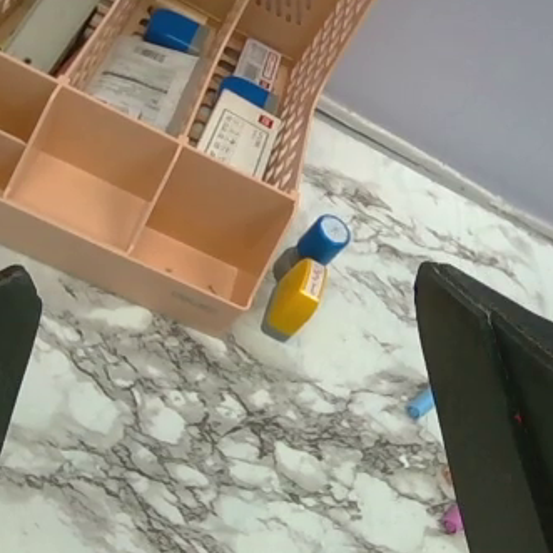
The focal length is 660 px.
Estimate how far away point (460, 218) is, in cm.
64.9
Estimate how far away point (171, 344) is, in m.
0.42
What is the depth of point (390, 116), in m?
0.68
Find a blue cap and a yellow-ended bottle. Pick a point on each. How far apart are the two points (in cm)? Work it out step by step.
Blue cap: at (326, 238), depth ~ 45.1 cm
Yellow-ended bottle: at (296, 296), depth ~ 43.1 cm
Gap in the image plane ~ 4.3 cm
Depth gap = 45.1 - 43.1 = 2.0 cm
Distance = sqrt(gap in the image plane**2 + depth gap**2) = sqrt(4.3**2 + 2.0**2) = 4.7 cm
